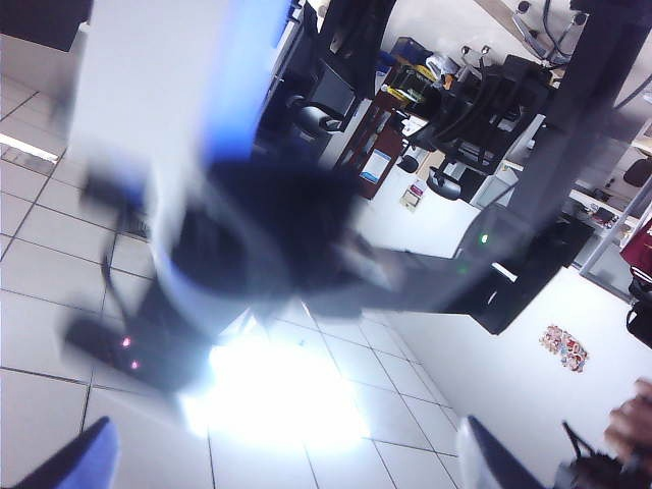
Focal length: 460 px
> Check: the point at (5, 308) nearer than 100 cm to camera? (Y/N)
N
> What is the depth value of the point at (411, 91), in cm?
That's 508.7 cm.
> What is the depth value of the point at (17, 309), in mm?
Its depth is about 2332 mm.
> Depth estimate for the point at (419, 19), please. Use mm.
Roughly 3995 mm from the viewpoint.
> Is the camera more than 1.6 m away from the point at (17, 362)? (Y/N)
Y
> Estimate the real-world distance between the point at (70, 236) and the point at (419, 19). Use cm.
I'd say 324.5 cm.
